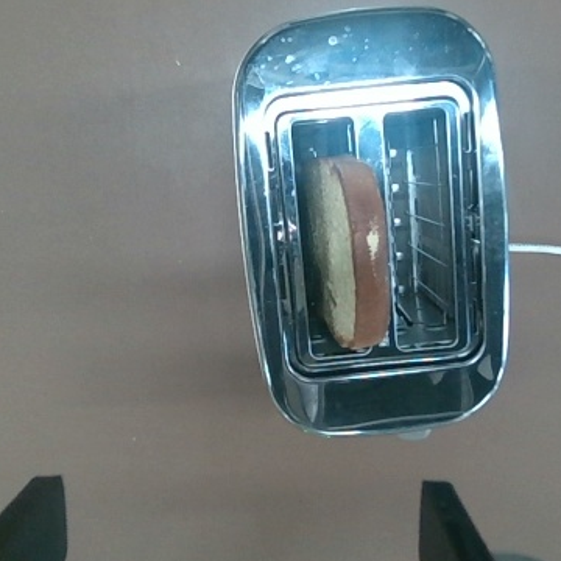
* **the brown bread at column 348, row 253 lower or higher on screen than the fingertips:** Higher
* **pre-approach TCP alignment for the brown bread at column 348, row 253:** Right by 4 cm, up by 5 cm
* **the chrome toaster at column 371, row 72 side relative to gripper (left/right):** Right
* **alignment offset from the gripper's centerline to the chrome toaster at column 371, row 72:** Right by 6 cm, up by 15 cm
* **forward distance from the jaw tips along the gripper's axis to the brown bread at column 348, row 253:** 15 cm
